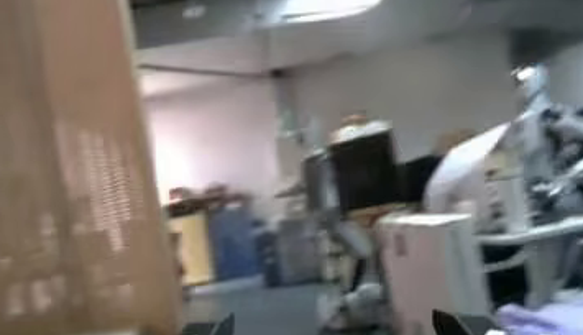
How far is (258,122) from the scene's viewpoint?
18.699ft

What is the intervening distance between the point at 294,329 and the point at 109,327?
7.375 ft

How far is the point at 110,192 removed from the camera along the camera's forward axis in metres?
1.521

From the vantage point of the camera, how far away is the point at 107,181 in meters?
1.521

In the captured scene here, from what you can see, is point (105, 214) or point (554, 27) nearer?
point (105, 214)

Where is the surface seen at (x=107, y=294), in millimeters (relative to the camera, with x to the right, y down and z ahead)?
(-517, 359, 1525)

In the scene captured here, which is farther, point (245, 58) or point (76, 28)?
point (245, 58)

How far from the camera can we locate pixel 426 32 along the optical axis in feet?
17.401

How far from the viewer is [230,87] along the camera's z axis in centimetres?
574.6

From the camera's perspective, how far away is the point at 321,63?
5.501 metres

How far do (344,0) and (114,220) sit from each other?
419.0cm

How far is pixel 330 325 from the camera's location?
3.423 metres

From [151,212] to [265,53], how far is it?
14.155 feet

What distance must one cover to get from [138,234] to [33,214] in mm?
309

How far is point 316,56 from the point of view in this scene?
550.0 cm

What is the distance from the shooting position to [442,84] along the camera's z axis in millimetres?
5298

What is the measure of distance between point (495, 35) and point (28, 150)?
15.348 ft

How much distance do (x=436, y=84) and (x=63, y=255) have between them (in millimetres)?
4438

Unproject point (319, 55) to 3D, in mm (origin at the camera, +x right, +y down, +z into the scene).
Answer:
(289, -1125, 5496)

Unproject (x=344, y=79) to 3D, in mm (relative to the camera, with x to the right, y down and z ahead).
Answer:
(537, -879, 5480)

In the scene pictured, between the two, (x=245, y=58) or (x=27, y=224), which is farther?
(x=245, y=58)
